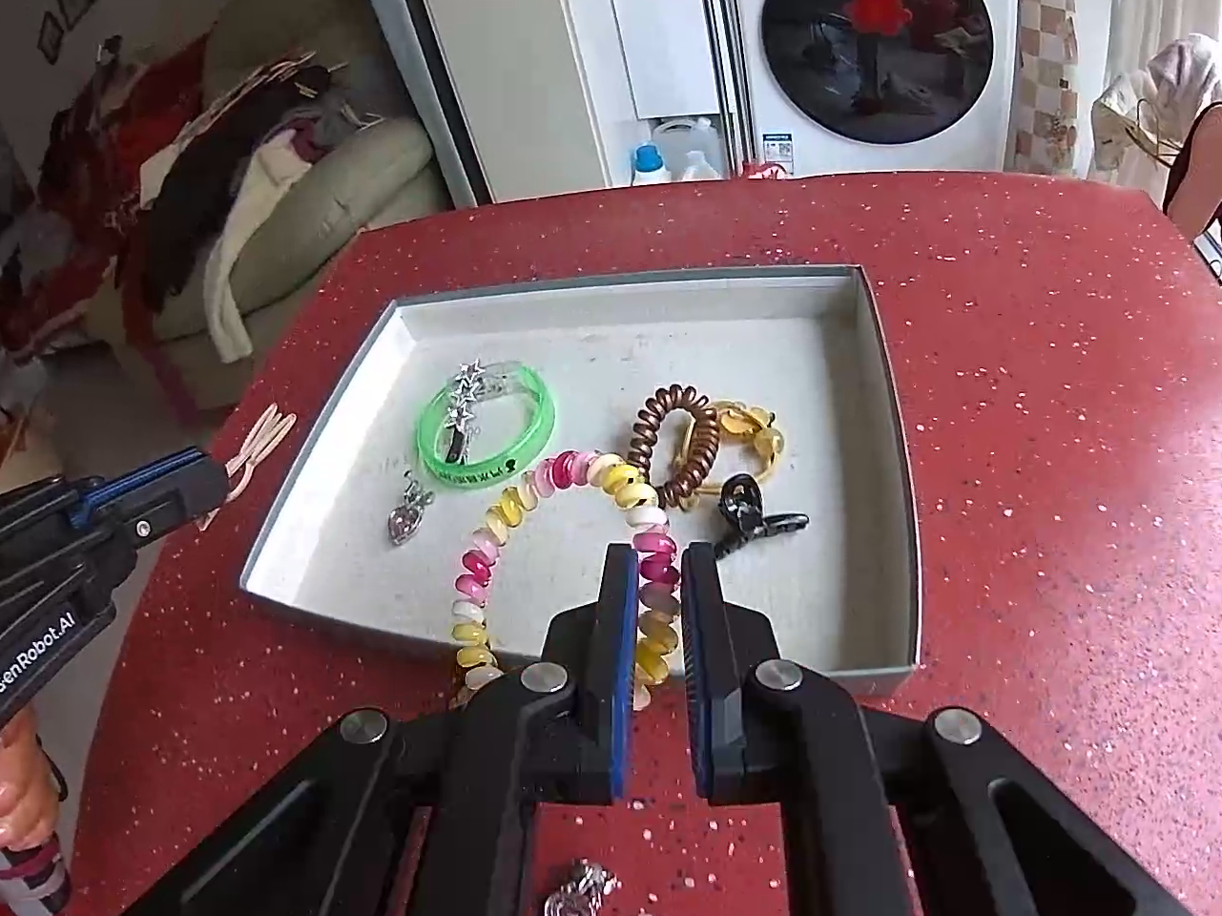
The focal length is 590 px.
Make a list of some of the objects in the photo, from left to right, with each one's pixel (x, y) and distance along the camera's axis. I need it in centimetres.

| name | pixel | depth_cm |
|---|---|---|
| silver charm | [403, 521] | 26.6 |
| green bracelet | [533, 438] | 27.7 |
| brown spiral hair tie | [700, 455] | 24.8 |
| black hair claw clip | [740, 505] | 22.7 |
| white tray | [839, 595] | 21.2 |

